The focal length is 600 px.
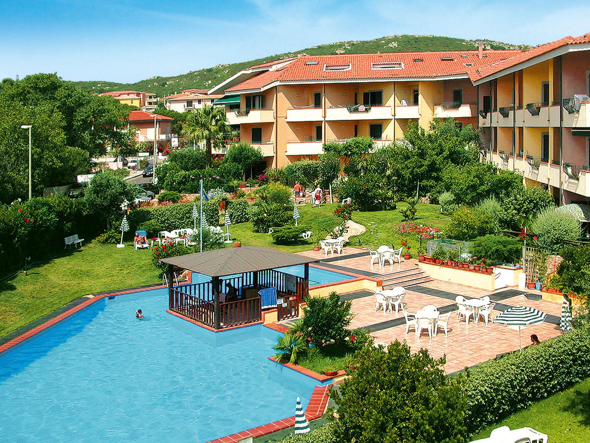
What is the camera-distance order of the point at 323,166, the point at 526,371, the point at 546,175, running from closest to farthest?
the point at 526,371 < the point at 546,175 < the point at 323,166

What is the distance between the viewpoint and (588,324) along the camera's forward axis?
13.0 meters

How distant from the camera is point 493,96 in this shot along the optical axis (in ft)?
141

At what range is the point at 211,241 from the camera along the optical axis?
29.1 meters

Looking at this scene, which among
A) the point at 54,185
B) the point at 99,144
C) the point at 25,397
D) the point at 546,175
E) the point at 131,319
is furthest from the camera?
the point at 99,144

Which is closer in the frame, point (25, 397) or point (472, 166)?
point (25, 397)

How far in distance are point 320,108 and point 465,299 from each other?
30681 millimetres

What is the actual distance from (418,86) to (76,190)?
3092 cm

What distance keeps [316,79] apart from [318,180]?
33.6 feet

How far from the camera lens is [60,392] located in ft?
52.1

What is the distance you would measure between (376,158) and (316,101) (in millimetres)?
12031

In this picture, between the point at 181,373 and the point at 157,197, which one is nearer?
the point at 181,373

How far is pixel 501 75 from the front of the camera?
3551 centimetres

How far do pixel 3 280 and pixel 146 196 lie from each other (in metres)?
24.6

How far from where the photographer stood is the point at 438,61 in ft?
170

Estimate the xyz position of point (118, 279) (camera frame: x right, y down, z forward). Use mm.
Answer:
(-7838, 2572, 26902)

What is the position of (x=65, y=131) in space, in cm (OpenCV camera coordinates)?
(-2487, -969, 6539)

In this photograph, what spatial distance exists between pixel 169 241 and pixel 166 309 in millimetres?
5799

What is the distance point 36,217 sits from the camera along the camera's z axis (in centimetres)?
2860

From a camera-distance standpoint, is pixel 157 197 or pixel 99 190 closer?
pixel 99 190

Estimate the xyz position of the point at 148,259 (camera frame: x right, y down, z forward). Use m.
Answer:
(-7.20, 1.86, 29.67)

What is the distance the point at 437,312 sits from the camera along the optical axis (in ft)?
61.6

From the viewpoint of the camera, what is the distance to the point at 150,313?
75.7ft
